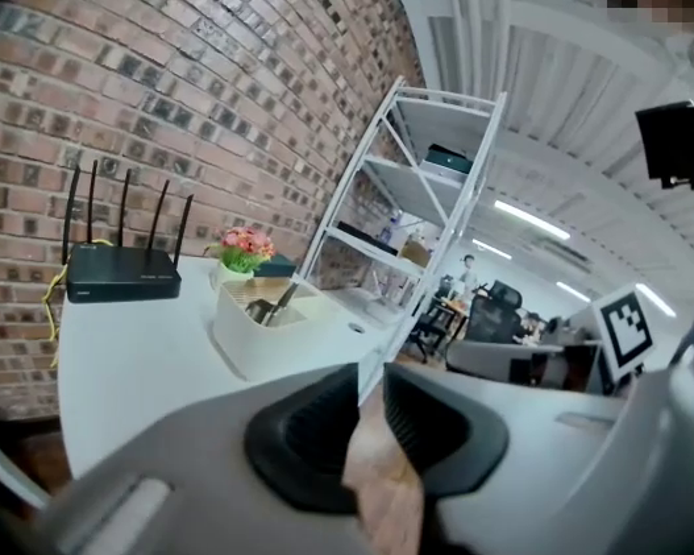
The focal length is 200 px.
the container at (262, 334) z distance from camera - 10 inches
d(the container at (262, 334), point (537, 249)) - 221 inches
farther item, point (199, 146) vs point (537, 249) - point (537, 249)
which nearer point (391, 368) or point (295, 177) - point (391, 368)
